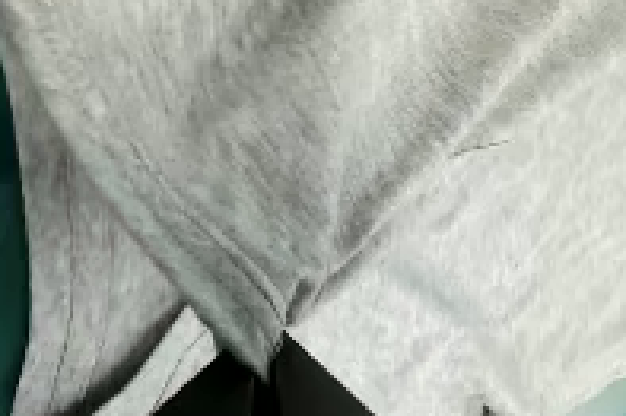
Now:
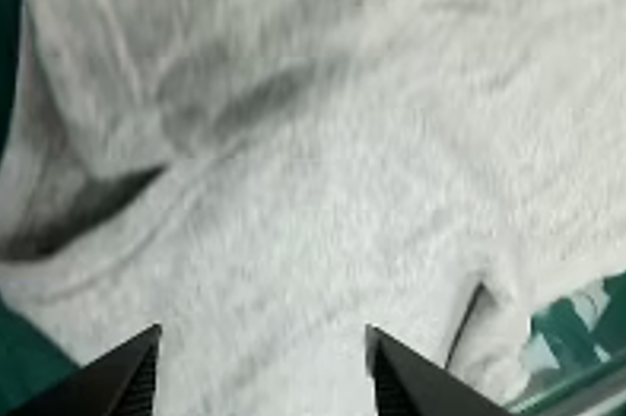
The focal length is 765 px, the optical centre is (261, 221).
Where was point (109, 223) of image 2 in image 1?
[126, 396]
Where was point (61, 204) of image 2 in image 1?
[84, 385]
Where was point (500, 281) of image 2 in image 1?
[506, 403]
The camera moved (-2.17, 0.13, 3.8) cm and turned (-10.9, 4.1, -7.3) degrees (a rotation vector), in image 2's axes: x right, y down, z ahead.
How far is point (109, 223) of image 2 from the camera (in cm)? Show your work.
Same point in image 1: (126, 396)
Lens distortion: small
Without the rotation = (126, 396) rotated by (10.9, -4.1, 7.3) degrees = (61, 228)
Parallax in x = 61 - 109 = -48 px
Pixels from centre = 61 - 261 = -200 px
Depth = (focal length * move right - pixels from centre * move ahead) / parallax = (765 * (-2.17) - (-200) * 3.8) / (-48) = (-1660.05 - (-760)) / (-48) = -900.05 / (-48) = 18.8 cm
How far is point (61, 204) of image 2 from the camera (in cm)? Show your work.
Same point in image 1: (84, 385)
Lens distortion: small
Without the rotation = (84, 385) rotated by (10.9, -4.1, 7.3) degrees = (19, 212)
Parallax in x = 19 - 61 = -42 px
Pixels from centre = 19 - 261 = -242 px
Depth = (focal length * move right - pixels from centre * move ahead) / parallax = (765 * (-2.17) - (-242) * 3.8) / (-42) = (-1660.05 - (-919.6)) / (-42) = -740.45 / (-42) = 17.6 cm
